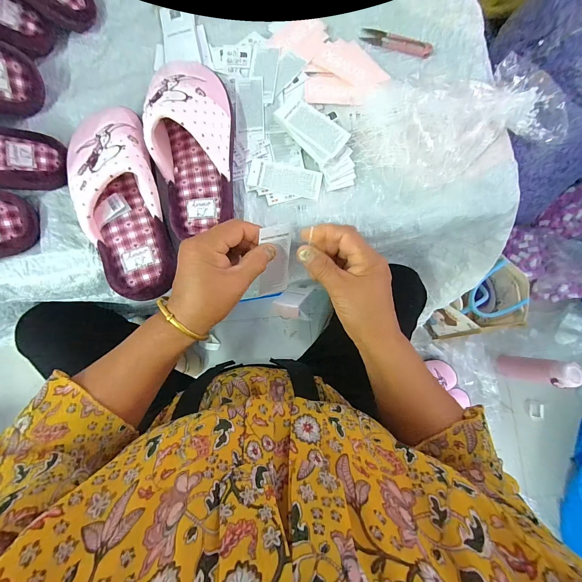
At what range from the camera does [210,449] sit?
210 mm

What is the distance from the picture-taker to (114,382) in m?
0.251

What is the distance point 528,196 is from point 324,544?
97.8 centimetres

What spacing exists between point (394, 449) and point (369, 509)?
70 mm

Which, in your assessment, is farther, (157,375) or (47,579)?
(157,375)

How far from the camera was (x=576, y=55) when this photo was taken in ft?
1.956

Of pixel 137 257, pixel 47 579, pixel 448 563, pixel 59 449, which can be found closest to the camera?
pixel 47 579

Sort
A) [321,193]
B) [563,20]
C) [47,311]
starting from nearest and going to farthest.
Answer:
[321,193], [47,311], [563,20]

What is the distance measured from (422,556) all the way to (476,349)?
842 mm

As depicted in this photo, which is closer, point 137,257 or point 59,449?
point 59,449

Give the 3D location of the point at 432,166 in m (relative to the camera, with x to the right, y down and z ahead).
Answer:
(0.179, -0.158, 0.364)

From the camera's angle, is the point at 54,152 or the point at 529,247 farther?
the point at 529,247

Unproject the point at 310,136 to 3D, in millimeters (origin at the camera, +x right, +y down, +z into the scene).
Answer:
(25, -198, 367)

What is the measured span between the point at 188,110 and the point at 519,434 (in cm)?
116.0

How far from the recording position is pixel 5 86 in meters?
0.353

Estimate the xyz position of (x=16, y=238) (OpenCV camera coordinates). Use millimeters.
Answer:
(-327, -63, 342)

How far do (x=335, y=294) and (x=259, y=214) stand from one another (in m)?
0.162

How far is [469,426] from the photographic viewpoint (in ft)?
0.948

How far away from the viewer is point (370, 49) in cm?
41.4

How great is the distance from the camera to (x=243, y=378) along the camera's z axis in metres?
0.331

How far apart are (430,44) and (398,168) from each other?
201 millimetres

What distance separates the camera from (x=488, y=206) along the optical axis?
39.7cm

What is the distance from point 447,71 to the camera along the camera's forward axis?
404 mm
